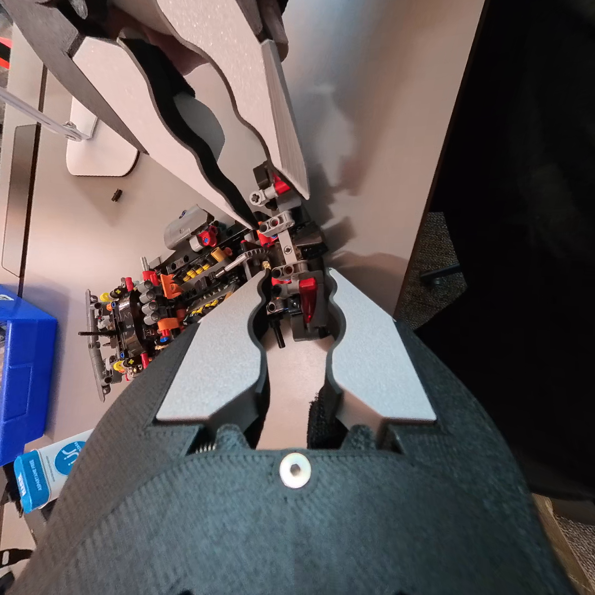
**Question:** is the red tail light at [308, 297] further away than 10 inches from cam
Write 1 for yes and 0 for no.
**Answer:** 0

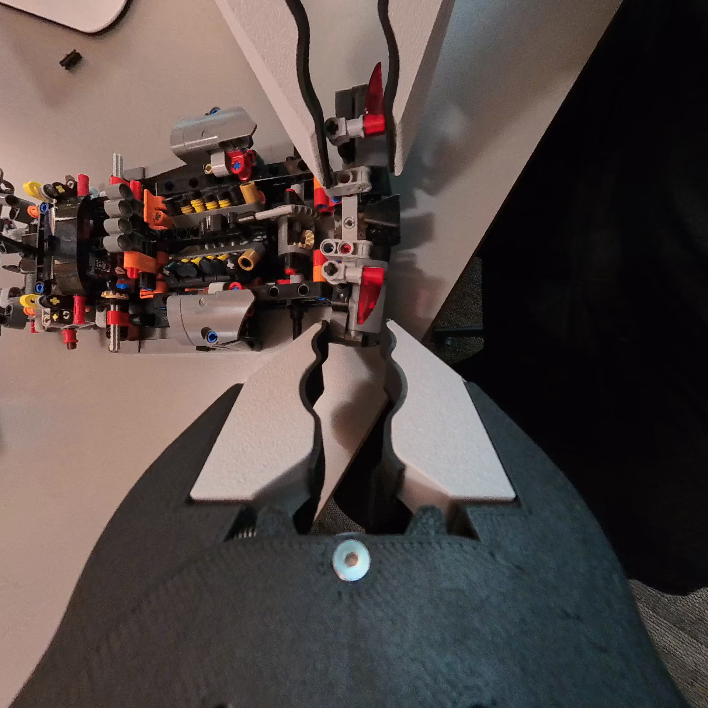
**Question:** is the lego car chassis at [214, 237] further away than 10 inches from cam
Write 1 for yes and 0 for no.
**Answer:** 0

